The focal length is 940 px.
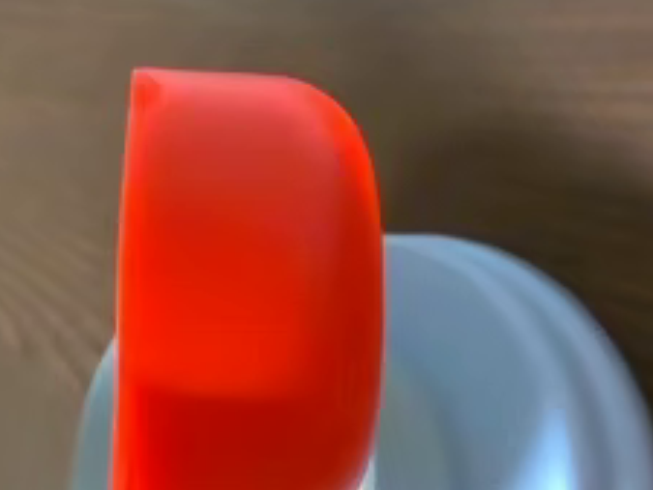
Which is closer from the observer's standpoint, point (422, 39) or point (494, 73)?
point (494, 73)

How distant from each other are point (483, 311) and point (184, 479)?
0.152m

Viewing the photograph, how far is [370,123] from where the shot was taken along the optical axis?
0.351 m

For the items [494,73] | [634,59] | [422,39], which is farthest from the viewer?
[422,39]

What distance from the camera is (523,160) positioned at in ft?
0.992

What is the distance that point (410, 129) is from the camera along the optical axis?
13.25 inches

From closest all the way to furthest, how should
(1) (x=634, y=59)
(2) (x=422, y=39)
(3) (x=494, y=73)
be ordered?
(1) (x=634, y=59) < (3) (x=494, y=73) < (2) (x=422, y=39)

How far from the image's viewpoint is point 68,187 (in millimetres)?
502

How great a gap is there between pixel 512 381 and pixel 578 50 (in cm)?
10.9

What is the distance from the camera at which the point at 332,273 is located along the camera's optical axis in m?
0.121

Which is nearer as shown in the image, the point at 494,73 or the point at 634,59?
the point at 634,59

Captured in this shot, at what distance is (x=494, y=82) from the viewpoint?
1.041 ft

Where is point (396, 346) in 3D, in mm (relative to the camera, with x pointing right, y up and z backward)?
(17, -27, -264)

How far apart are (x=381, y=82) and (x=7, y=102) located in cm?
32.6

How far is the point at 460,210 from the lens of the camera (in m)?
0.313

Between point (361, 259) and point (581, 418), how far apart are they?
0.128 metres

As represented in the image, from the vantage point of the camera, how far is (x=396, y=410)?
23.0 centimetres

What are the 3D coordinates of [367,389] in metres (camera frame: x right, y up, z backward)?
(0.004, -0.018, -0.122)

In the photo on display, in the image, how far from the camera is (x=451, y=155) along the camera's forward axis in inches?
12.67

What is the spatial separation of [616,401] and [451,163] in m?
0.104

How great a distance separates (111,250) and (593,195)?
9.64 inches

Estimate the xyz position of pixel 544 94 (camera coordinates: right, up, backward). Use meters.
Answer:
(0.061, 0.044, -0.304)
